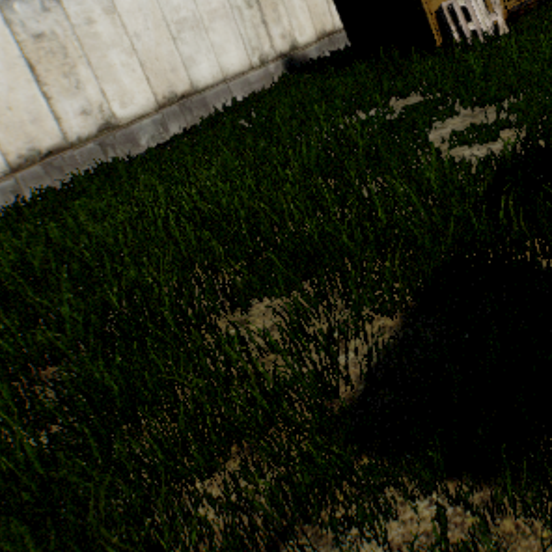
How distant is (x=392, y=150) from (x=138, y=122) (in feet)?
24.9

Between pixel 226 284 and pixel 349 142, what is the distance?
3372 millimetres

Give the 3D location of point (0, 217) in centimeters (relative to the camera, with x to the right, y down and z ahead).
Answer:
(-424, -104, 1061)

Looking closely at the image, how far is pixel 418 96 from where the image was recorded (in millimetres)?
10589

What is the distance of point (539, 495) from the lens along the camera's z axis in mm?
2432

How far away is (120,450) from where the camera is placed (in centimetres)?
385

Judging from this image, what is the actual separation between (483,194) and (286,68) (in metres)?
13.4

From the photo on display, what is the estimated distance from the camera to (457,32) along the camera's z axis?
12.4m

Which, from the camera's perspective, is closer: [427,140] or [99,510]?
[99,510]

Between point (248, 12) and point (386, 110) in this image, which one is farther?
point (248, 12)

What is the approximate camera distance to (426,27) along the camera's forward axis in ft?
41.1

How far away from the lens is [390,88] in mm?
11007

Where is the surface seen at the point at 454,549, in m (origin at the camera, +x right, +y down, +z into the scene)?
(0.73, 1.08, 2.44)

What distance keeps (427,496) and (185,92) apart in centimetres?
1330

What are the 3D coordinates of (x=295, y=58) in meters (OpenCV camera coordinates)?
(0.67, -6.70, 17.85)

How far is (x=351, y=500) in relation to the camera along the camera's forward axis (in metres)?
2.89

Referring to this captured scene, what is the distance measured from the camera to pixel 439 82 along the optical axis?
31.4 ft

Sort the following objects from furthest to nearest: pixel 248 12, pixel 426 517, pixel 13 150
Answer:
pixel 248 12 → pixel 13 150 → pixel 426 517

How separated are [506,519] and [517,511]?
6 cm

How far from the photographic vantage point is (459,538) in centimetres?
259

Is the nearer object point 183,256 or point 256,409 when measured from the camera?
point 256,409

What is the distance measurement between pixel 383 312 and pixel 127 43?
11224mm

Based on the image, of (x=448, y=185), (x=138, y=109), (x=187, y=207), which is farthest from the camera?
(x=138, y=109)
